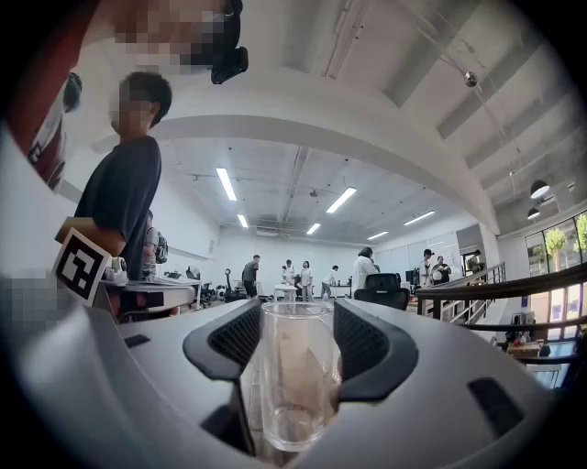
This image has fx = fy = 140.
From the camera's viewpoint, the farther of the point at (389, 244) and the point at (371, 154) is the point at (389, 244).
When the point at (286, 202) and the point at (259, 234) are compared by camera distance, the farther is the point at (259, 234).
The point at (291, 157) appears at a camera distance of 8.9 ft.
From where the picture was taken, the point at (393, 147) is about 3.3 ft away.
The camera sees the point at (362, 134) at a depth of 3.1 ft.
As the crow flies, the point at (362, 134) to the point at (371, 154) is 0.6 ft.
